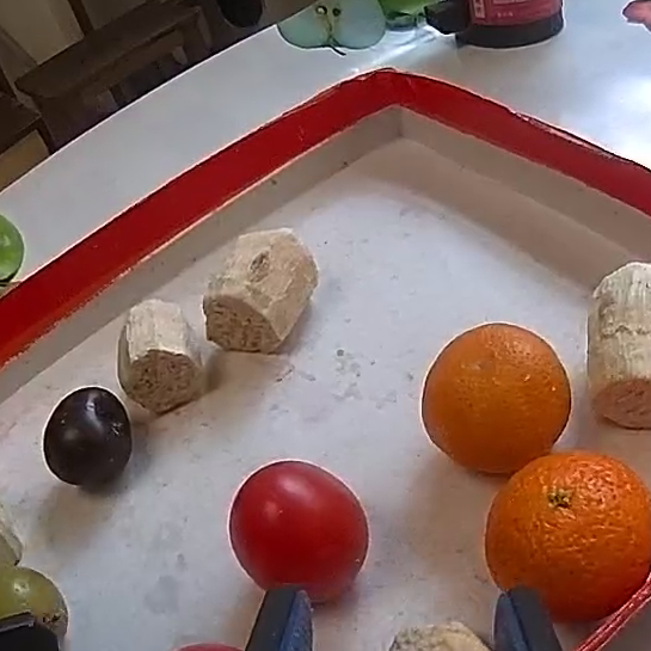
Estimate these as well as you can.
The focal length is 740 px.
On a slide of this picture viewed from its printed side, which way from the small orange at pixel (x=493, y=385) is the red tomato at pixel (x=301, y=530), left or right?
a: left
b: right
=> a
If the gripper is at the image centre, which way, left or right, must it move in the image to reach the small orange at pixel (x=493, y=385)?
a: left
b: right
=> b
